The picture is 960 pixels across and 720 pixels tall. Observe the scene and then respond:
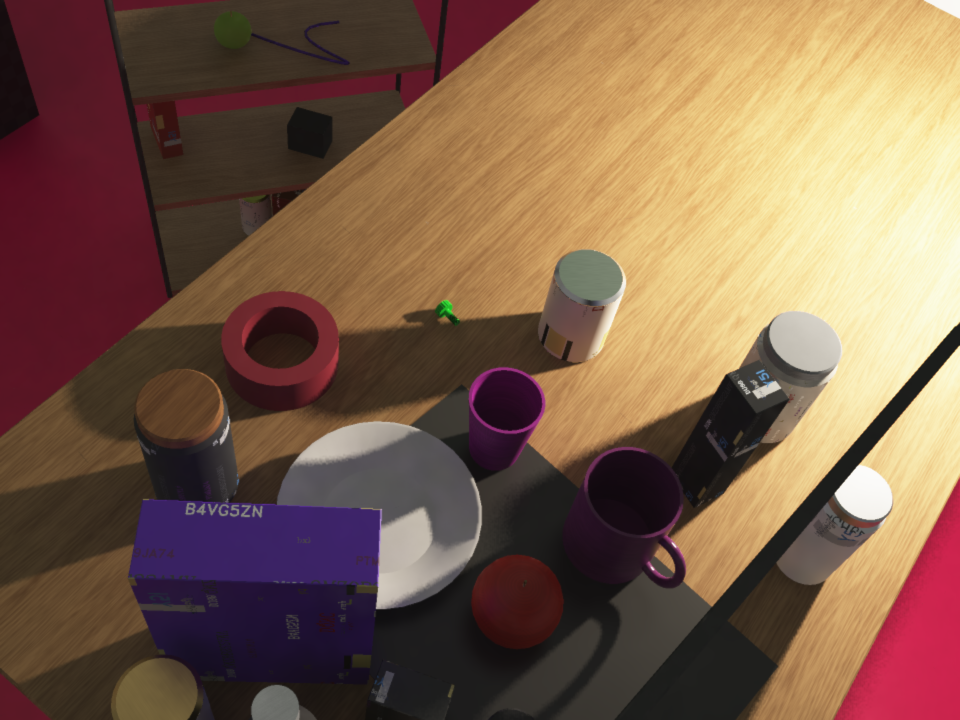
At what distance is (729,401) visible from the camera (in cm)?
92.2

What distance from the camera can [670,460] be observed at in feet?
3.523

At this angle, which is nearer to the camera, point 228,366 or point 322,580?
point 322,580

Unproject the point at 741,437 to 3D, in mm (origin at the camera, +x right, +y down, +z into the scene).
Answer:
(233, 69, 927)

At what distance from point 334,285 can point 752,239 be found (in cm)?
50.8

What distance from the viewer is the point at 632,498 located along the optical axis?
1018mm

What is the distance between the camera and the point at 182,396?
0.875 m

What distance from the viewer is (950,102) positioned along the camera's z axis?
145.0 centimetres

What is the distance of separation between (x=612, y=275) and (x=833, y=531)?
32.8cm

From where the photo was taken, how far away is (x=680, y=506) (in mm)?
923

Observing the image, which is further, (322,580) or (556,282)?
(556,282)

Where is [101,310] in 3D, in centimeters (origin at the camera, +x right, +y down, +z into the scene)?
(-78.8, -10.3, 216.4)

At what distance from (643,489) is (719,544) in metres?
0.104

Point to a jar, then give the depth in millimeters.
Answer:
[839, 528], 913 millimeters

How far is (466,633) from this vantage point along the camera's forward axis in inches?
37.20

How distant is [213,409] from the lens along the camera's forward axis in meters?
0.872

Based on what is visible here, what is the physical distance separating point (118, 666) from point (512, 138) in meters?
0.767

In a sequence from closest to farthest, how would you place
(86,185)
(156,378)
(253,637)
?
(253,637) → (156,378) → (86,185)
